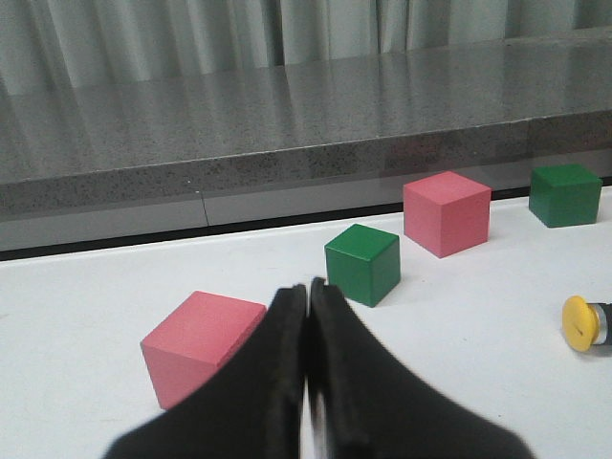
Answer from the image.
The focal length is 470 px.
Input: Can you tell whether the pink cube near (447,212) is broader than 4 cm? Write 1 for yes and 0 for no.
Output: 1
